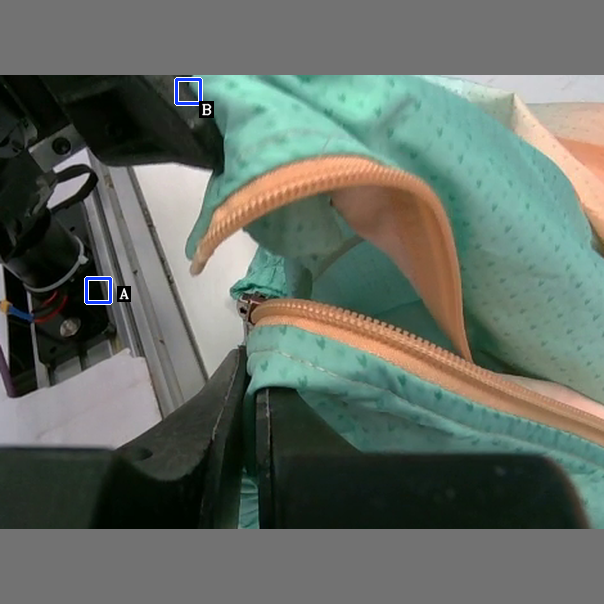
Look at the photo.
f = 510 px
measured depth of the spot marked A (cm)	44.3
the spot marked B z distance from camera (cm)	11.4
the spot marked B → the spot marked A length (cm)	36.6
